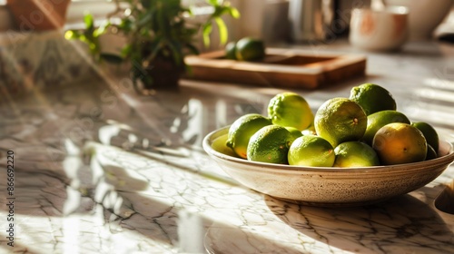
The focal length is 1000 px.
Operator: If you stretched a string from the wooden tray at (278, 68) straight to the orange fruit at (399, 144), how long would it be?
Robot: approx. 70 centimeters
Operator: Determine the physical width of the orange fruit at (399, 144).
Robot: approx. 5 centimeters
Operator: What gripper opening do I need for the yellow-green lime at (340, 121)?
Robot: approx. 5 centimeters
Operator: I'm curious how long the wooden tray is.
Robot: approx. 30 centimeters
